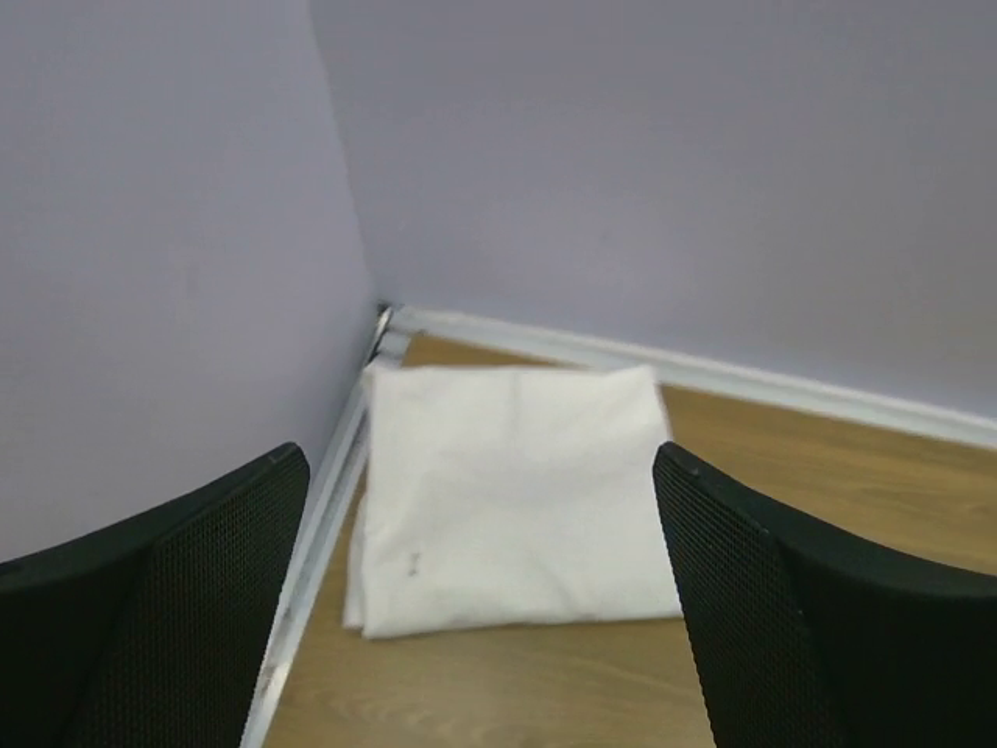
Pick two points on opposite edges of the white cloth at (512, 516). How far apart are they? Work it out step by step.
Actual size ≈ 21.9 cm
Opposite edges: (512, 368), (512, 622)
Apparent size = 622 − 368 = 254 px
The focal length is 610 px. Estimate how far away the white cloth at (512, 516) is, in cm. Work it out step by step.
Depth = focal length × actual size / apparent size = 610 × 21.9 / 254 = 52.6 cm
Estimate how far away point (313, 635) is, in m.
0.441
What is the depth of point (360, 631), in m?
0.444
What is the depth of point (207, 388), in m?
0.370
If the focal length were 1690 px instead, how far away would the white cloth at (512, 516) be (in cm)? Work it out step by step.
Depth = focal length × actual size / apparent size = 1690 × 21.9 / 254 = 145.7 cm
